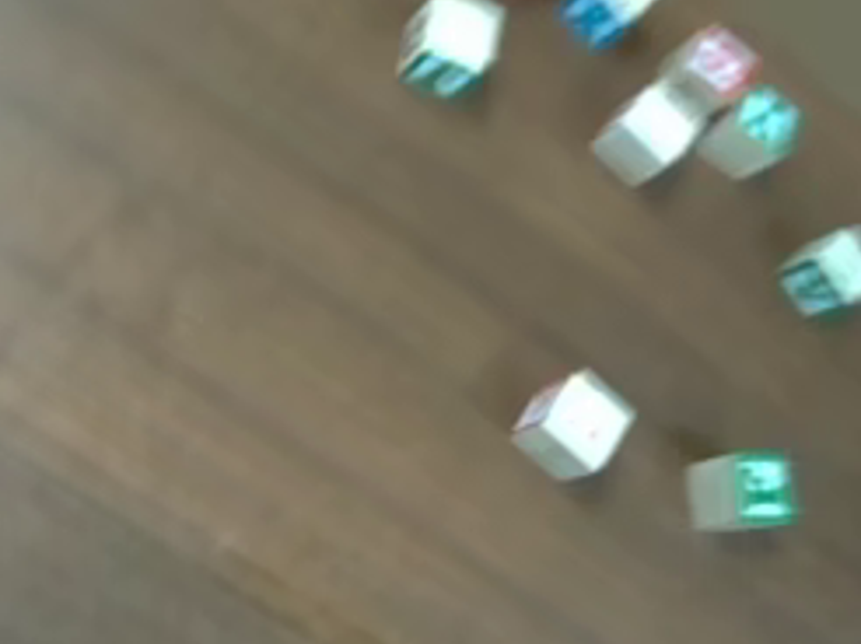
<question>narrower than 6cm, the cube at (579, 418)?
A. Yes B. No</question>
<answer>A</answer>
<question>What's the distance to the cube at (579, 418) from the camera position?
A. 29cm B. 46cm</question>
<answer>B</answer>
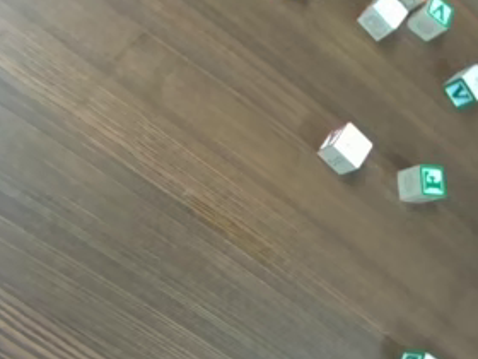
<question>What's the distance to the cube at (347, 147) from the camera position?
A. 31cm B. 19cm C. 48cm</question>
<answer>C</answer>
